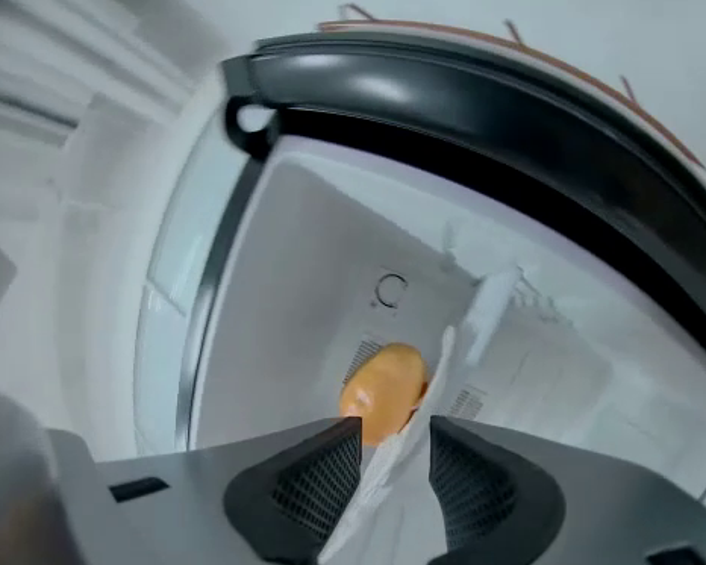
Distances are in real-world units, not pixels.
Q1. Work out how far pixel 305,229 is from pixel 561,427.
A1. ~39.6 centimetres

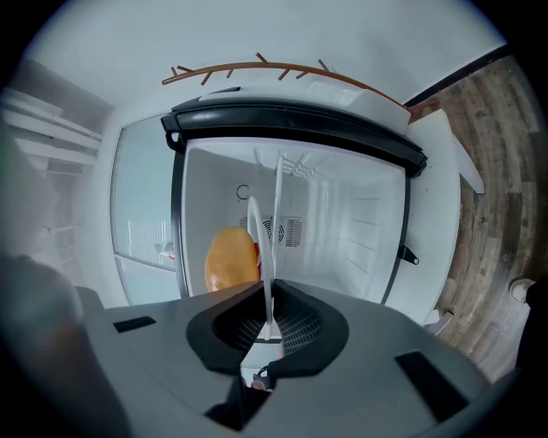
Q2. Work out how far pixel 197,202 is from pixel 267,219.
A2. ~21.4 centimetres

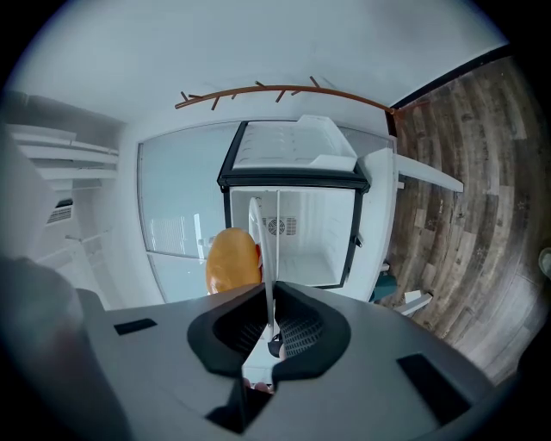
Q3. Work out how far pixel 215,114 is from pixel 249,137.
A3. ~61.7 centimetres

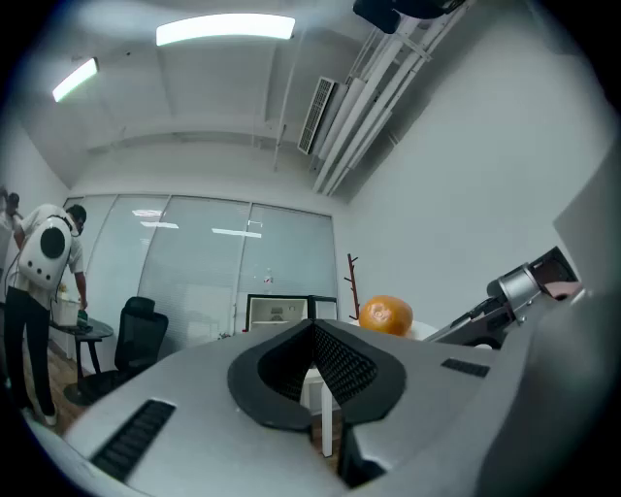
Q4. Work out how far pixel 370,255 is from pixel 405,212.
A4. ~59.2 centimetres

